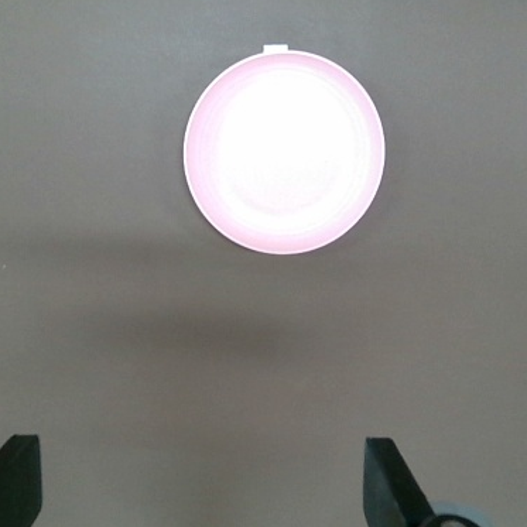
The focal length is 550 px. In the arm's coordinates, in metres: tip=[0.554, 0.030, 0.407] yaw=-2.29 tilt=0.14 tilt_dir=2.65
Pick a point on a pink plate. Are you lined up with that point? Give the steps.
Pink plate: at (283, 137)
Where the gripper would land: (216, 217)
Offset right in the picture ≈ 0.070 m
Offset up in the picture ≈ 0.077 m
Picture right, in the arm's axes = (cos(yaw), sin(yaw)) = (cos(-2.29), sin(-2.29)) = (-0.659, -0.752)
Picture up, in the arm's axes = (-sin(yaw), cos(yaw)) = (0.752, -0.659)
Move = offset right × picture right + offset up × picture up = 0.070 × (-0.659, -0.752) + 0.077 × (0.752, -0.659) = (0.012, -0.103) m
New position = tip + move = (0.554, 0.030) + (0.012, -0.103) = (0.566, -0.073) m
Length of the move = √(0.012² + (-0.103)²) = 0.104 m
Lined up (within 0.02 m)? 0.104 ≥ 0.02, so no
